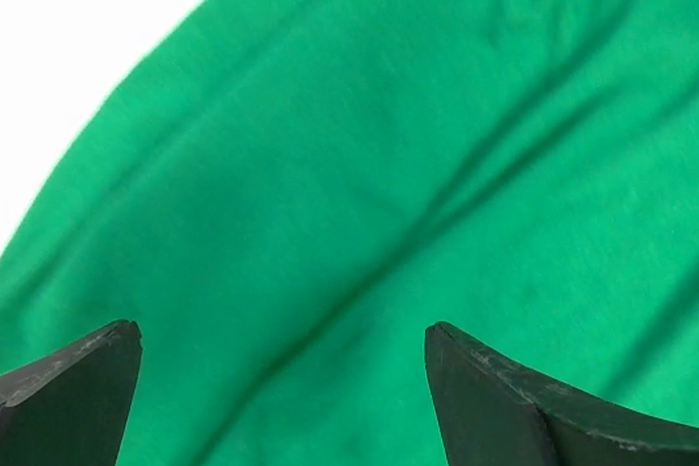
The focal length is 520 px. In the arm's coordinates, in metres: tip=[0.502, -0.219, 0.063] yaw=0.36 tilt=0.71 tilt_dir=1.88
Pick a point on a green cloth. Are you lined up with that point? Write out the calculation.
Green cloth: pixel (382, 144)
Spot straight below the gripper: (282, 295)
Gap right in the image ~ 0.035 m
Gap up in the image ~ 0.054 m
Image right, in the arm's axes = (cos(yaw), sin(yaw)) = (cos(0.36), sin(0.36)) = (0.936, 0.352)
Image up, in the arm's axes = (-sin(yaw), cos(yaw)) = (-0.352, 0.936)
Move = gap right * image right + gap up * image up = 0.035 * (0.936, 0.352) + 0.054 * (-0.352, 0.936) = (0.014, 0.063) m
Target = tip + move = (0.502, -0.219) + (0.014, 0.063) = (0.516, -0.156) m
Distance to move = sqrt(0.014**2 + 0.063**2) = 0.065 m
Lined up (within 0.02 m)? 0.065 >= 0.02, so no
